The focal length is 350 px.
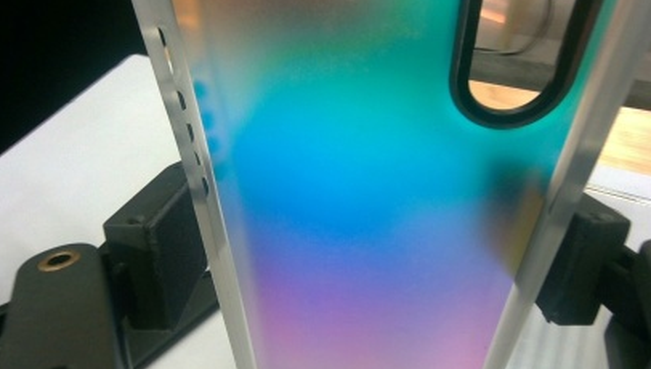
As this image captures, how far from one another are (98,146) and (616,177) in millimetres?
545

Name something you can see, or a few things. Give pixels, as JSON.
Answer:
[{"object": "case", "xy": [367, 199]}]

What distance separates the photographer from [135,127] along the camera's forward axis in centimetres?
44.4

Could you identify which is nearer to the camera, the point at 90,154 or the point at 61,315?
the point at 61,315

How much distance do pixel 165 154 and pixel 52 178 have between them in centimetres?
14.9

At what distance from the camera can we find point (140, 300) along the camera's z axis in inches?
2.88

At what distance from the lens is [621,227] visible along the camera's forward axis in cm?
7.2

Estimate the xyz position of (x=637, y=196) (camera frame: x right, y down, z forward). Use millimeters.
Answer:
(239, 9, 267)

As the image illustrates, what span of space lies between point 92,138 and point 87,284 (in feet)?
1.554

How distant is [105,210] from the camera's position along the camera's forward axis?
36.4 centimetres

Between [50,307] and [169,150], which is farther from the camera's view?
[169,150]

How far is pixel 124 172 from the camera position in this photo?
0.395 meters

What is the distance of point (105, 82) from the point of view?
1.740ft

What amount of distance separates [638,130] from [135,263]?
0.422 metres

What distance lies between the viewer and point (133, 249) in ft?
0.228

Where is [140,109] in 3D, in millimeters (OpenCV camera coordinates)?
(-249, -100, 465)

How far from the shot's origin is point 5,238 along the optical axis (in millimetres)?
368
